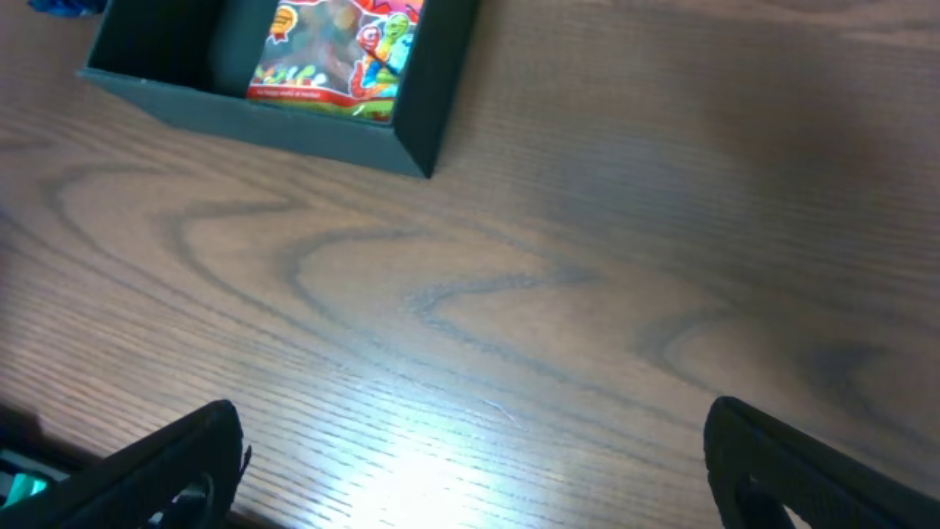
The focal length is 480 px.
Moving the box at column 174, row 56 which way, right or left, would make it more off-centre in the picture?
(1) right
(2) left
2
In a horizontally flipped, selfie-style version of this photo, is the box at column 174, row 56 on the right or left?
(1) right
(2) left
1
